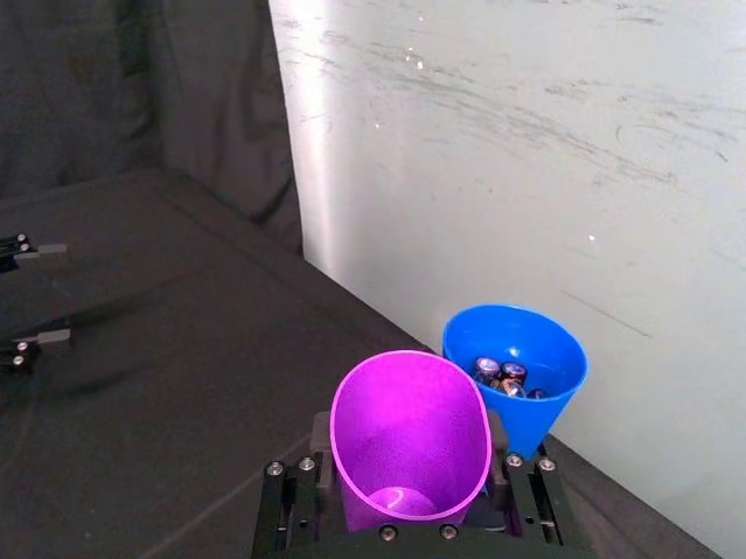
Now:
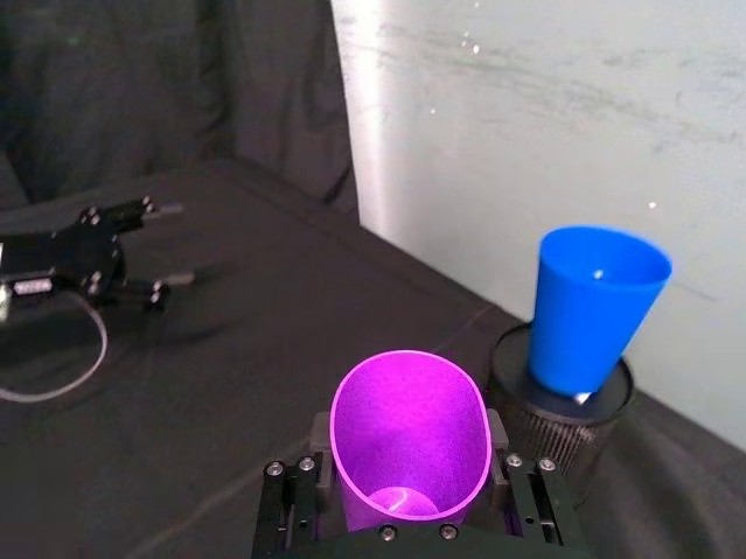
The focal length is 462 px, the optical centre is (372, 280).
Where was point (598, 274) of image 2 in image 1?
[515, 351]
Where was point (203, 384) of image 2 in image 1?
[88, 450]
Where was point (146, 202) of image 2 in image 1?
[21, 239]
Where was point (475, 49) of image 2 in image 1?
[419, 65]
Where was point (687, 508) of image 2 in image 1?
out of view
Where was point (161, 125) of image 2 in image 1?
[77, 131]
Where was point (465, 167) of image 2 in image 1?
[409, 186]
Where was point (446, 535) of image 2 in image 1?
on the gripper
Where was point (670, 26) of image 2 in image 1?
[610, 60]
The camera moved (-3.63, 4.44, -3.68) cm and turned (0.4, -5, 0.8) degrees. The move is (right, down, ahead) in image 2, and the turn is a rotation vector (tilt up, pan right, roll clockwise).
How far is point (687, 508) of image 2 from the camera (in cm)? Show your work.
Match in image 1: out of view, so can't triangulate
Depth ≈ 30.5 cm
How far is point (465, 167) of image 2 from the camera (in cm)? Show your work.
Match in image 1: (409, 186)
Lens distortion: small
Without the rotation = (409, 186) rotated by (-0.4, 5, -0.8) degrees = (449, 188)
Parallax in y = 188 − 167 = 21 px
Pixels from centre = 188 − 280 = -92 px
Depth = (focal length × move down − pixels from centre × move ahead) ÷ parallax = (462 × 4.44 − (-92) × (-3.68)) ÷ 21 = (2051.28 − 338.56) ÷ 21 = 1712.72 ÷ 21 = 81.6 cm
